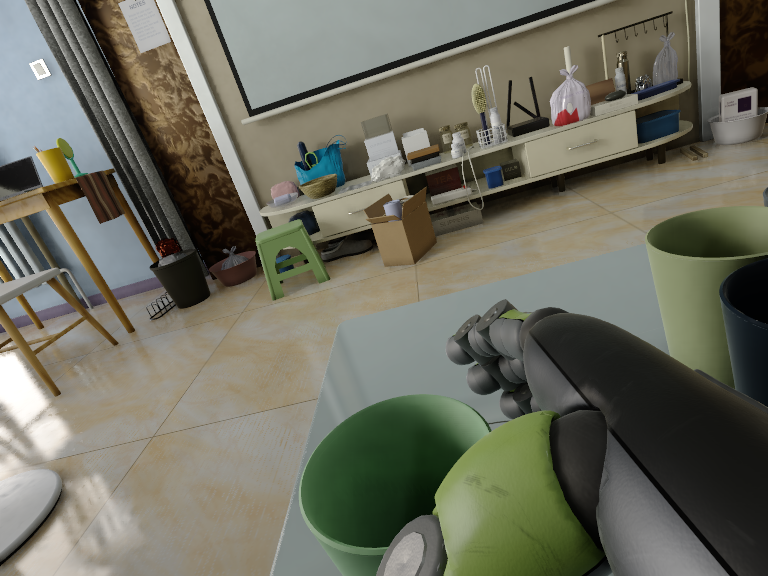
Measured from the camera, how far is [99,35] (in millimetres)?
2210

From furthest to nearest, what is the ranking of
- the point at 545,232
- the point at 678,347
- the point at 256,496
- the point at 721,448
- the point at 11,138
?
the point at 11,138 → the point at 545,232 → the point at 256,496 → the point at 678,347 → the point at 721,448

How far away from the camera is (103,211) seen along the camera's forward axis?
7.405 ft

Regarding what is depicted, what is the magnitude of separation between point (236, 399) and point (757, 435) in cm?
141.2

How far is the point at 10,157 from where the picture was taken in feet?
8.685

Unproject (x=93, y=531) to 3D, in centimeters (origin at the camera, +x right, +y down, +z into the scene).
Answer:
(-64.6, 54.1, 101.2)

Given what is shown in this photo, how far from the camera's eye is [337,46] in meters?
2.145

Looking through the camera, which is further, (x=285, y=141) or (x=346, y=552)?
(x=285, y=141)

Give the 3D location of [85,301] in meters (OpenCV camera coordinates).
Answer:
(-1.927, 0.087, 2.938)

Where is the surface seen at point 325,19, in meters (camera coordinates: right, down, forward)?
(-0.270, -1.240, 2.102)

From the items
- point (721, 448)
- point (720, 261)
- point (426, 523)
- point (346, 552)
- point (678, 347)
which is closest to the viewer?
point (721, 448)

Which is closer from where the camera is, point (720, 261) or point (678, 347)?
point (720, 261)

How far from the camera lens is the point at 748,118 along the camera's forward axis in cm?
200.7

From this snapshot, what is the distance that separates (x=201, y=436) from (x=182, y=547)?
36.5 cm

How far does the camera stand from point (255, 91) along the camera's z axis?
2.235 meters

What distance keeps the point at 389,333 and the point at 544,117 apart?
1974 millimetres

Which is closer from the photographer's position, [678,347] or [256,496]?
[678,347]

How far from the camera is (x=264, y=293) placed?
85.95 inches

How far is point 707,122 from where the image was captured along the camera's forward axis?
88.42 inches

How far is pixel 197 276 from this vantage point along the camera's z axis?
2331 millimetres

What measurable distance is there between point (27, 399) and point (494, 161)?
2.352m

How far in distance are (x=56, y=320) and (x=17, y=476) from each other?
6.716 ft

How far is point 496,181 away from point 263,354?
1.295 m
